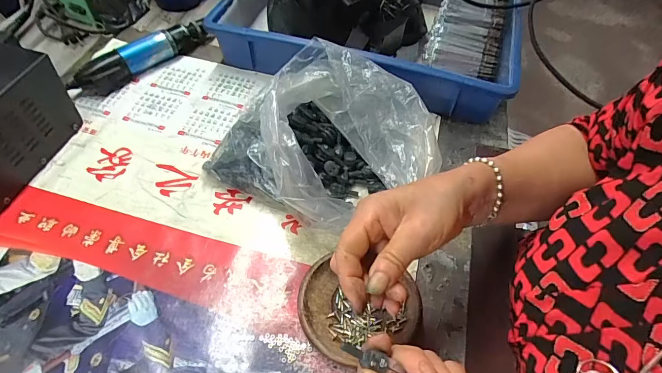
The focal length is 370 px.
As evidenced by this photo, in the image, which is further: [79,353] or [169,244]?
[169,244]

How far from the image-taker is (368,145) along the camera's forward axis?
440mm

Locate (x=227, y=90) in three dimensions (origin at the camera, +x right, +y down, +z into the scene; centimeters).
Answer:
(-15.0, -14.0, 53.9)

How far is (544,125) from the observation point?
1.53 meters

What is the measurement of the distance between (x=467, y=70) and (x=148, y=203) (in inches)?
17.98

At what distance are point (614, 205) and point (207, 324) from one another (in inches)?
13.55

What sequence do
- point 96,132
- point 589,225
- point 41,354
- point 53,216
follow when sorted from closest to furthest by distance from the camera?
point 589,225 → point 41,354 → point 53,216 → point 96,132

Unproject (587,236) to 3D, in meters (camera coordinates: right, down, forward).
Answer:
(0.160, 0.031, 0.232)

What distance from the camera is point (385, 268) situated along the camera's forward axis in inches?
10.83

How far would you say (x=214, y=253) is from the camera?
1.313 ft

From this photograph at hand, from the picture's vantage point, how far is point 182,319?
36.2cm

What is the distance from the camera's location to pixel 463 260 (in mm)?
403

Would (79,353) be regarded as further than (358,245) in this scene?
Yes

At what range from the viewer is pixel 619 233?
0.714ft

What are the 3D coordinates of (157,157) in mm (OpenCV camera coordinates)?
(-219, -37, 469)

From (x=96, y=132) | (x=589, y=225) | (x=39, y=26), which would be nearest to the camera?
(x=589, y=225)

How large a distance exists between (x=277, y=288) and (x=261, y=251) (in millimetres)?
45

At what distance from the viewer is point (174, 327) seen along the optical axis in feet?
1.17

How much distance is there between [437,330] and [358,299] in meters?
0.14

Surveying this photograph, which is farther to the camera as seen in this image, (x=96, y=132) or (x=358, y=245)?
(x=96, y=132)

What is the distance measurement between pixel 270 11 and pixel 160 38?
0.559ft

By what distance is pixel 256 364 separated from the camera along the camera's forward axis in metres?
0.34

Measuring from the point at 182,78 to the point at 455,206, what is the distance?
0.45m
